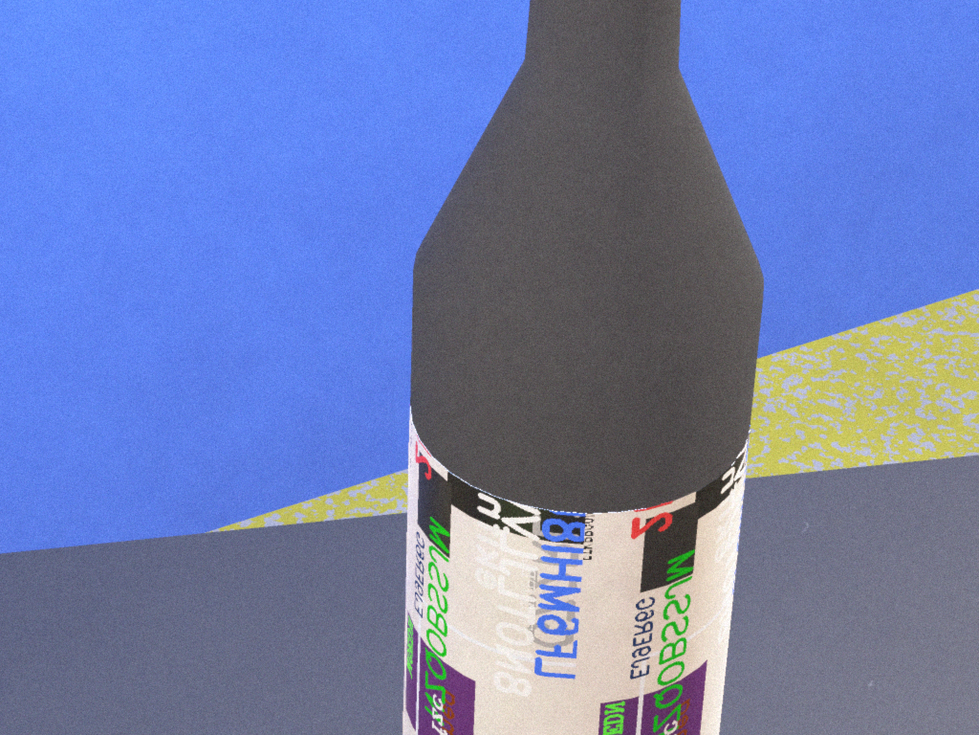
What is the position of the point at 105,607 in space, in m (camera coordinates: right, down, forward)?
(-0.108, 0.067, 0.840)

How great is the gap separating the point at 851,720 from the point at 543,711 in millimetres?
166

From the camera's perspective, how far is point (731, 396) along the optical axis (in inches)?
25.20

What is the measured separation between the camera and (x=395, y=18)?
1165 mm

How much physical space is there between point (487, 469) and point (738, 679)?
0.207 m

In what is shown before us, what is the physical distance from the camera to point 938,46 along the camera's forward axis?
1.326 meters

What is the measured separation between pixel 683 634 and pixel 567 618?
0.030m

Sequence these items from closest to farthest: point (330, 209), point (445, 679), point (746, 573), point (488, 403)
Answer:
point (488, 403) < point (445, 679) < point (746, 573) < point (330, 209)

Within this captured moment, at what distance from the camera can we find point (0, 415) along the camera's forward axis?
1169mm

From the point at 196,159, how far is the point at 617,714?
0.524 metres

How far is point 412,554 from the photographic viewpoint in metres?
0.680

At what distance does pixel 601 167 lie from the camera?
23.95 inches

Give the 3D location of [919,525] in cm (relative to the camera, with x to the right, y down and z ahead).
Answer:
(12.7, 4.7, 88.2)

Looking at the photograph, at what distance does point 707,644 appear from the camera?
2.229 ft

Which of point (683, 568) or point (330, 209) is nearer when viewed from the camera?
point (683, 568)

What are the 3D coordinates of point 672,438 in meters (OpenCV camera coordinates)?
(0.039, 0.015, 0.632)

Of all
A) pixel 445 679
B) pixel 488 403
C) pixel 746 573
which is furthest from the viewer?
pixel 746 573

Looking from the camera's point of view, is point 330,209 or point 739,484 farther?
point 330,209

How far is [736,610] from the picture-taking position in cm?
84.8

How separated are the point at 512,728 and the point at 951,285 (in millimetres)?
780

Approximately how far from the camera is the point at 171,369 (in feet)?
3.938

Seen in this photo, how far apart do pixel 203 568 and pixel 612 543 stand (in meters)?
0.239
